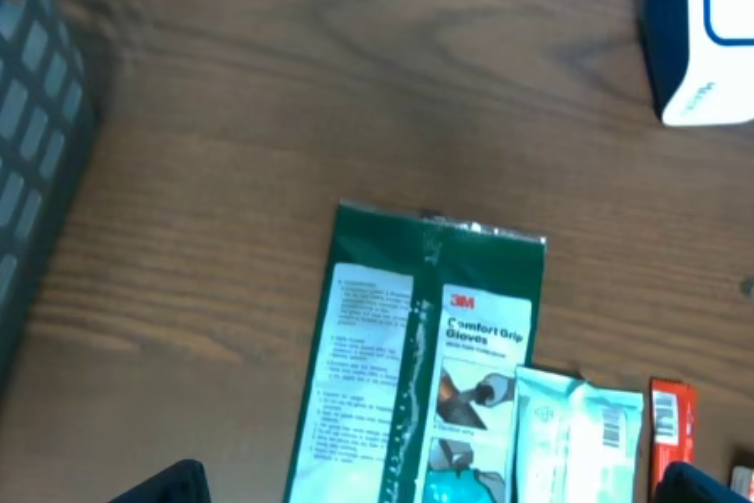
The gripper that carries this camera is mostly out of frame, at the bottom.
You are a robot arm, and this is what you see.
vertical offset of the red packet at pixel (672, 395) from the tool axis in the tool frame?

Down by 14.1 cm

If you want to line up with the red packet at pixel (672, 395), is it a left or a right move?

Right

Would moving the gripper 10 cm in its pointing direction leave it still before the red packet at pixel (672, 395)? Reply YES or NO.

YES

